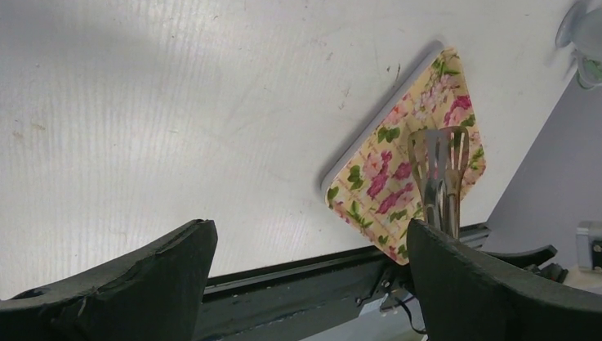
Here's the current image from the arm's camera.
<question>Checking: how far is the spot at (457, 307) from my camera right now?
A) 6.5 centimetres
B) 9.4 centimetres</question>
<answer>B</answer>
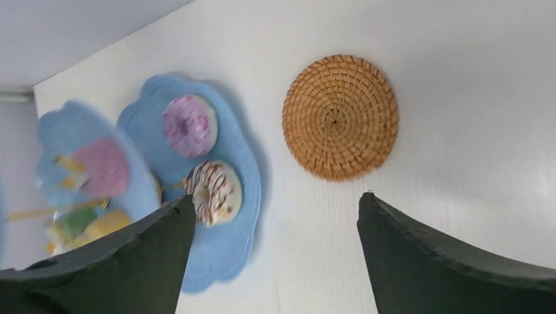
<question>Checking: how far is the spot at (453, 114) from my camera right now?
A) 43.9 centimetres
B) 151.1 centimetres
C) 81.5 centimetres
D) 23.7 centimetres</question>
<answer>D</answer>
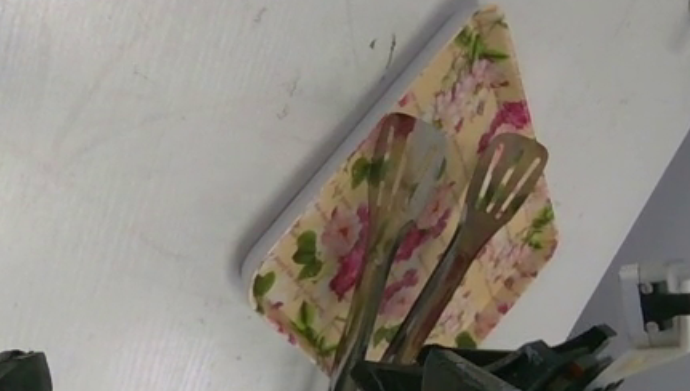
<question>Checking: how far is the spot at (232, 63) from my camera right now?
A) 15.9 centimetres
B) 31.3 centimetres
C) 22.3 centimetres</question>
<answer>B</answer>
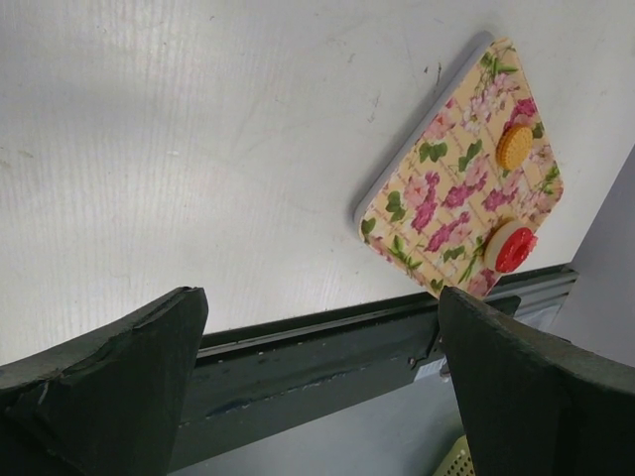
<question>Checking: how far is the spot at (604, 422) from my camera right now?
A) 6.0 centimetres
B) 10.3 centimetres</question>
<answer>A</answer>
